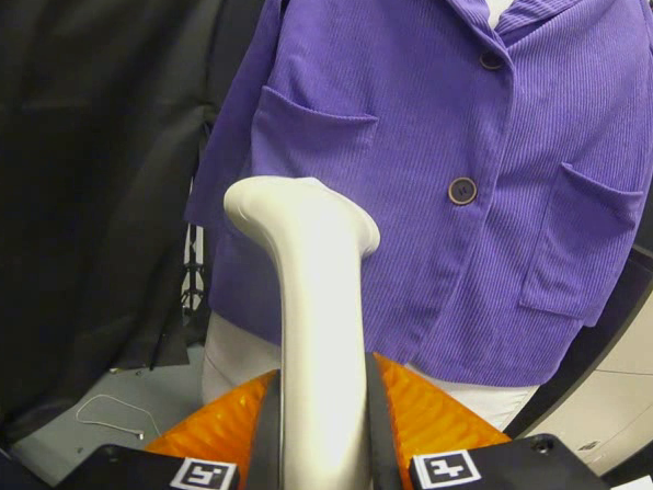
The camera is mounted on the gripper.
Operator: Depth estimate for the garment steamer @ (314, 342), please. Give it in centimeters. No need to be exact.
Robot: 12
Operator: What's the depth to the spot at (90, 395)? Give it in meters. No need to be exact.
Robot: 0.87
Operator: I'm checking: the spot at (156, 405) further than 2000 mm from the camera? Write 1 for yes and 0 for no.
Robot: 0
